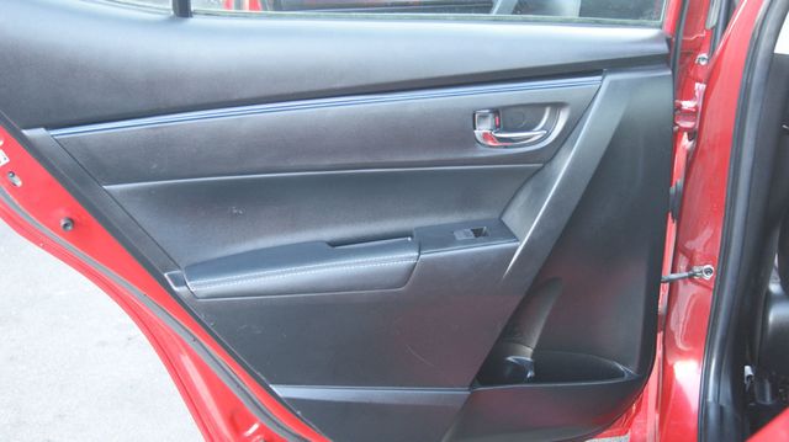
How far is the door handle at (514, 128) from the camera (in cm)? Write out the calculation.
Edges: (473, 130), (553, 122)
Physical size ≈ 10.0 cm
Size in pixels = √((553 − 473)² + (130 − 122)²) = 80 px
Focal length ≈ 940 px
Distance = focal length × physical size ÷ size in pixels = 940 × 10.0 ÷ 80 = 117.5 cm
